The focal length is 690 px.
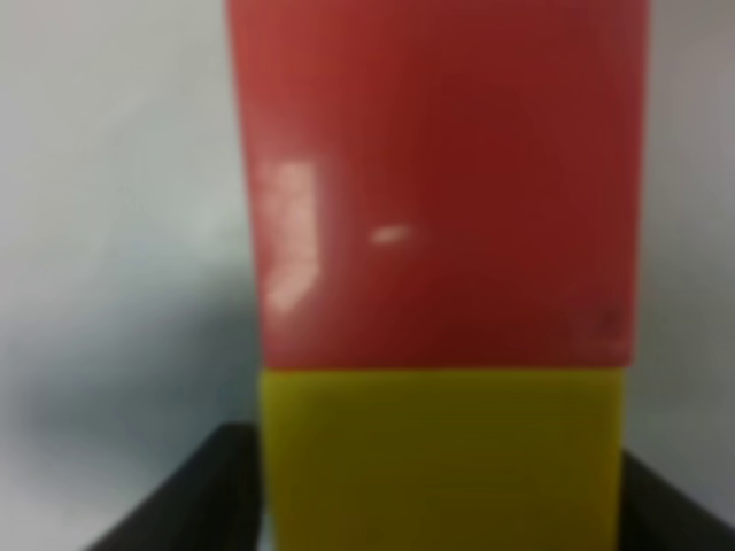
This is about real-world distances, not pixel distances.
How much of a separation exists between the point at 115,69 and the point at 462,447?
0.079m

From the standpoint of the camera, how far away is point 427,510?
0.089 meters

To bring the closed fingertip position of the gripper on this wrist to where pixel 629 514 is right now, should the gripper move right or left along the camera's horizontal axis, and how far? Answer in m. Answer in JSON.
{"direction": "right", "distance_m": 0.033}

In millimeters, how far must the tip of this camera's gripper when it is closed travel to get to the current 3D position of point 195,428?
36

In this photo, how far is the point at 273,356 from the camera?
0.087 m

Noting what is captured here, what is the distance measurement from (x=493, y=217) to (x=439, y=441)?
0.029m

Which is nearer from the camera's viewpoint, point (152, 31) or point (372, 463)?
point (372, 463)

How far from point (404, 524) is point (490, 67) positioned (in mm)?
57

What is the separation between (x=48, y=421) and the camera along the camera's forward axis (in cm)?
12.6

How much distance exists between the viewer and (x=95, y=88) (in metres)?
0.112

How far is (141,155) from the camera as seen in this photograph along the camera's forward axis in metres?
0.114

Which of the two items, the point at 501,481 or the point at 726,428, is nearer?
the point at 501,481

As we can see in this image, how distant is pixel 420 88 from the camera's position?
77mm

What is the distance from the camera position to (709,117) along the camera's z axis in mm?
108

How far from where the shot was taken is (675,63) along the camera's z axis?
106 millimetres

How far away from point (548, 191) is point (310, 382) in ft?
0.121

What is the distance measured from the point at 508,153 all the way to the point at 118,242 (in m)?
0.071

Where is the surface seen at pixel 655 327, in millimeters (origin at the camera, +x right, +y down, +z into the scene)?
(48, 8, 116)

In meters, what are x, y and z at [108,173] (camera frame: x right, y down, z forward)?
(-0.042, -0.018, 0.115)

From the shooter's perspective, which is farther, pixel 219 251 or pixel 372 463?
pixel 219 251

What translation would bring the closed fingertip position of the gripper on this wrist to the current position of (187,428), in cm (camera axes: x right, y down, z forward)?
(-3.6, -0.4, 0.5)

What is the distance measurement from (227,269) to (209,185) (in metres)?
0.014

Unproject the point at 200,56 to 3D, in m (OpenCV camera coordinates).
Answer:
(-0.026, -0.035, 0.110)

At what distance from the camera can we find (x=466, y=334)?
8.3cm
